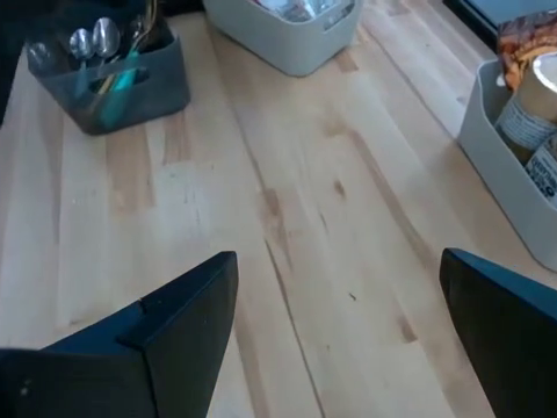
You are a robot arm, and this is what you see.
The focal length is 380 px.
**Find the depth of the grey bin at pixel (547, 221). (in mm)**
Looks like 284mm.

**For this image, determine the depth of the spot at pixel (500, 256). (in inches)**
Its depth is about 12.3in.

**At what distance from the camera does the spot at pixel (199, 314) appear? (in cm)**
The spot at pixel (199, 314) sits about 8.0cm away.

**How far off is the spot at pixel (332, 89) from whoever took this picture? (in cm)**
The depth is 44.5cm.

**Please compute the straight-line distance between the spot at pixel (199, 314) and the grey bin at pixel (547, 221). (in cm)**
My estimate is 30.9cm.

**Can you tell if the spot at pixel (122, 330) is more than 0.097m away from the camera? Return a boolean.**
false

